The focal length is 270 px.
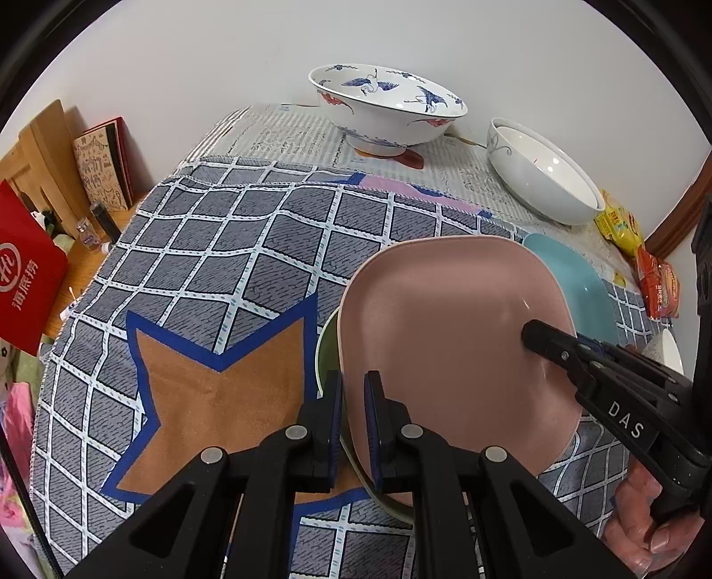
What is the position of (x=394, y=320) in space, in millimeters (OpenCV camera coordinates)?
(25, 6, 158)

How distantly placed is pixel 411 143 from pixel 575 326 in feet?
0.821

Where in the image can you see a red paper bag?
[27, 276]

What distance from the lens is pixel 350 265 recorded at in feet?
0.624

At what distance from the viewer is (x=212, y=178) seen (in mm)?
221

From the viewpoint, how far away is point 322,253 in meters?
0.189

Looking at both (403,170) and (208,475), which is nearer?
(208,475)

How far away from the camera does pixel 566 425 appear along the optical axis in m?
0.115

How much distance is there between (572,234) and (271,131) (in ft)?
1.395

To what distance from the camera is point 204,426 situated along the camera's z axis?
12.1 centimetres

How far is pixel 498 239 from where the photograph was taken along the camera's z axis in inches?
5.85

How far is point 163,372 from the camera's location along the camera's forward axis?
124mm

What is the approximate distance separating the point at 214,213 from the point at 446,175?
250 mm

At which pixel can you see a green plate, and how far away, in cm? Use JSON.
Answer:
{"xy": [327, 352], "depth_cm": 13.7}

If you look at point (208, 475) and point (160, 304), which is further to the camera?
point (160, 304)

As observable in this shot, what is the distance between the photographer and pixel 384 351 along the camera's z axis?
0.152 meters

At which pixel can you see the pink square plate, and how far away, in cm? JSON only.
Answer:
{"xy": [450, 339], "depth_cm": 15.9}

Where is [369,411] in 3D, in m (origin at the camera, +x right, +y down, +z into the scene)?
(0.006, 0.036, 0.092)

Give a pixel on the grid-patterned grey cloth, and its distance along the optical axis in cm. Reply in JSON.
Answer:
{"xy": [232, 250], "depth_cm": 17.4}

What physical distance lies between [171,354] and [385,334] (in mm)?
123

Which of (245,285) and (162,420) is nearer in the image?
(162,420)
